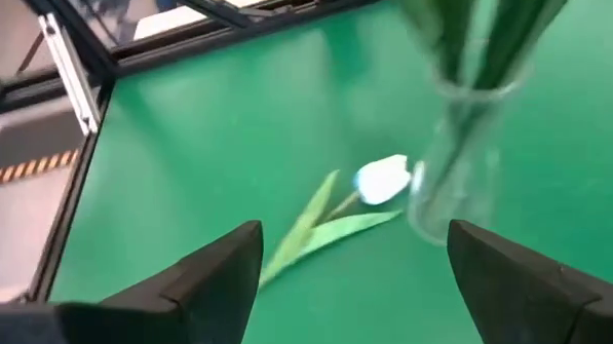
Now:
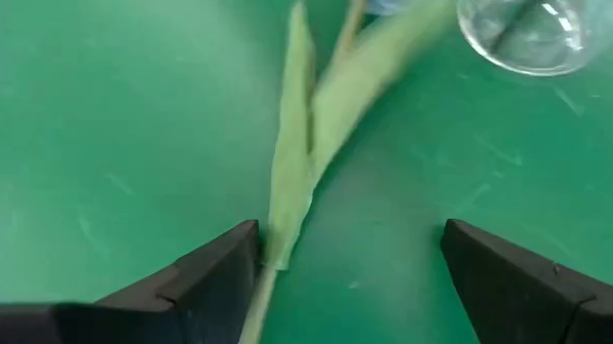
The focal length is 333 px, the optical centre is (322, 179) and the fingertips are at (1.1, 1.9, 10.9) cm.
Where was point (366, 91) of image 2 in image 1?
[346, 229]
